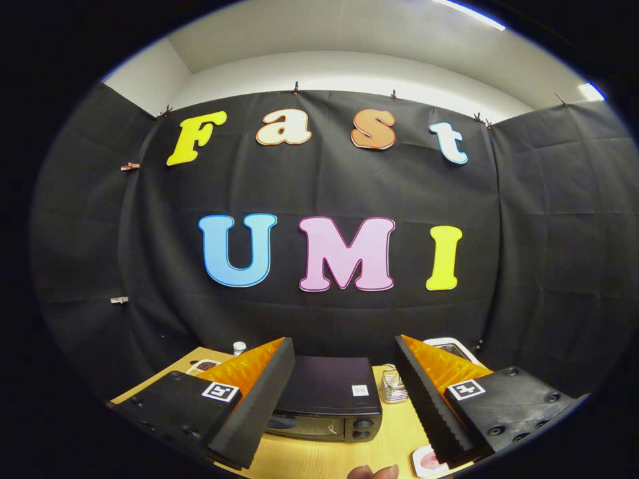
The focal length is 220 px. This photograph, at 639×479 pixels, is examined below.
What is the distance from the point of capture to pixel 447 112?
0.854 meters

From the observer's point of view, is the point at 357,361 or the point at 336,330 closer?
the point at 357,361

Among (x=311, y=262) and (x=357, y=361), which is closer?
(x=357, y=361)

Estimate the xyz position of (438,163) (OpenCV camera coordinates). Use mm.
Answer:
(534, -409, 839)

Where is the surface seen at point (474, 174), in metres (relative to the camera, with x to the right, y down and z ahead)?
(0.752, -0.385, 0.835)

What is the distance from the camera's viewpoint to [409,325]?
2.624 ft

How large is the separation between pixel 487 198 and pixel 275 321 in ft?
3.871

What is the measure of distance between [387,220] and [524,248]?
2.399 ft

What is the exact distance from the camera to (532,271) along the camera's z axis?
0.644m

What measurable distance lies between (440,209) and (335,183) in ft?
1.531

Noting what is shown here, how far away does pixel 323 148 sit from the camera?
32.67 inches

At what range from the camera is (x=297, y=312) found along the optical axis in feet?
2.652

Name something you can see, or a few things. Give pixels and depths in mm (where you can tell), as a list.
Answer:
- desk (328, 459)
- closed toaster oven (327, 398): 302 mm

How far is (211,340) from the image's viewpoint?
0.795 meters

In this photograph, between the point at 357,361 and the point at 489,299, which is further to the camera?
the point at 489,299

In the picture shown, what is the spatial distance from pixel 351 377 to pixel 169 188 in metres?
1.089

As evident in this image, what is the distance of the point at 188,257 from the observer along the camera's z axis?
2.684 ft

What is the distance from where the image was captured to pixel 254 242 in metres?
0.823
